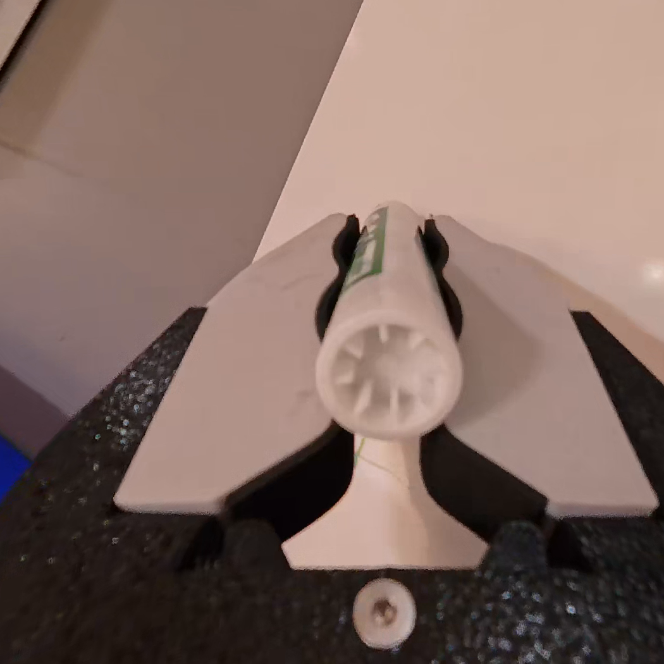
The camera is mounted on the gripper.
The nearer to the camera, of the spot at pixel (335,523) and the white marker located at (389,320), is the white marker located at (389,320).
From the camera's viewpoint, the farther of the spot at pixel (92,477) and the spot at pixel (243,45) is the spot at pixel (243,45).
The direct distance between the white marker located at (389,320) and the spot at pixel (351,176) works out to 0.140 m.
From the camera's viewpoint, the farther of the spot at pixel (128,250) and the spot at pixel (325,143) is the spot at pixel (128,250).
The spot at pixel (351,176) lies at roughly 0.192 m from the camera.
